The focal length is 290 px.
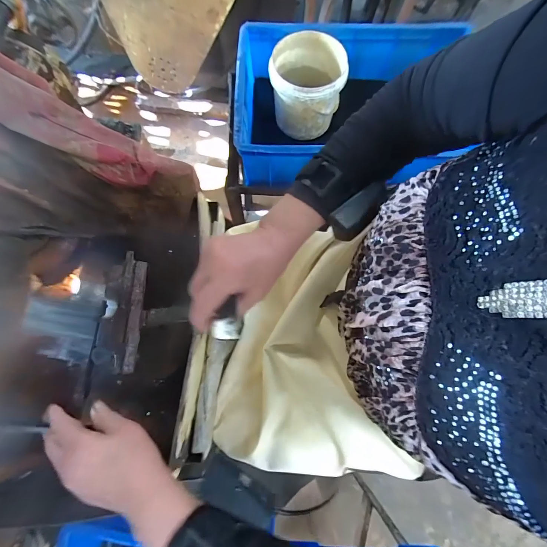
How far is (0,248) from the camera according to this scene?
1.202 ft

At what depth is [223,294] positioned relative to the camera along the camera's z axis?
287mm

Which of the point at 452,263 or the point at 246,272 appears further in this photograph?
the point at 246,272

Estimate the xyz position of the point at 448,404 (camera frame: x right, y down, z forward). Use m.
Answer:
(0.112, 0.084, 0.189)

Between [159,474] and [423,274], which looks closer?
[423,274]

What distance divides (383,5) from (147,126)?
1371 millimetres

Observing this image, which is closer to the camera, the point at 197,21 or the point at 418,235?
the point at 418,235

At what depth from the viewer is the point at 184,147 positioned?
1.443 metres

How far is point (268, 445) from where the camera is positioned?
1.567 feet

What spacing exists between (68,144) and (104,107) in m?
1.410

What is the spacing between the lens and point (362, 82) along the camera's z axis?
0.770 metres

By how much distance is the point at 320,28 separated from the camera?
63.9cm

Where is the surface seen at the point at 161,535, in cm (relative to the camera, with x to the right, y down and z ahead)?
(-9.3, 21.8, 24.5)

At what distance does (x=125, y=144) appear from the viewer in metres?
0.454

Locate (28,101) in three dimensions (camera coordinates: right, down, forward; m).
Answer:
(-0.313, -0.220, 0.376)

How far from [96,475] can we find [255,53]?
832 millimetres

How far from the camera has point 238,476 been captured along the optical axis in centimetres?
26.6

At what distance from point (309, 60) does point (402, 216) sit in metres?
0.629

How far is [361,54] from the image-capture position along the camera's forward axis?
71.1cm

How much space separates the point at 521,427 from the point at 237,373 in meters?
0.458

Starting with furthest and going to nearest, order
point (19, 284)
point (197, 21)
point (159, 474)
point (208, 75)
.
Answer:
point (208, 75)
point (197, 21)
point (19, 284)
point (159, 474)

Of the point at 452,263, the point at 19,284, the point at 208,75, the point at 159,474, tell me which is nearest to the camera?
the point at 452,263

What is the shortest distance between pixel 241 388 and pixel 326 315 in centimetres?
22.4
